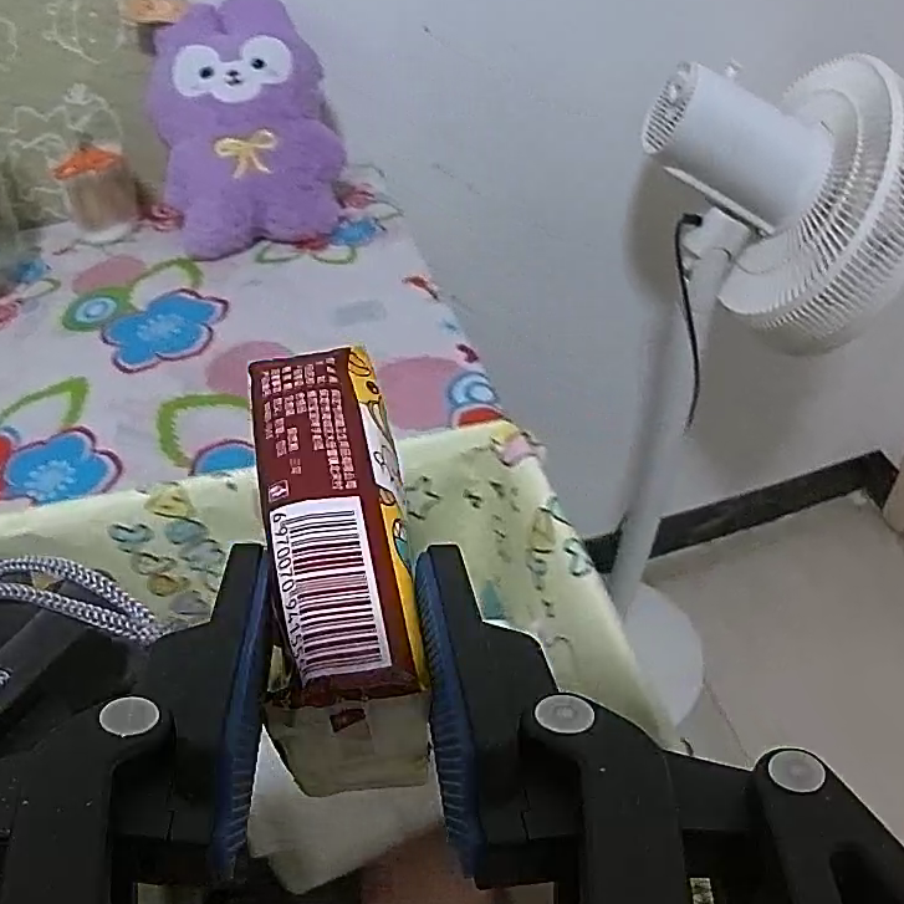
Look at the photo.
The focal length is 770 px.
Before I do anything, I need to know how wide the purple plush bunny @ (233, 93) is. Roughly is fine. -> 12 cm
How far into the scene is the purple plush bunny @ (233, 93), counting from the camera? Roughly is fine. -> 53 cm
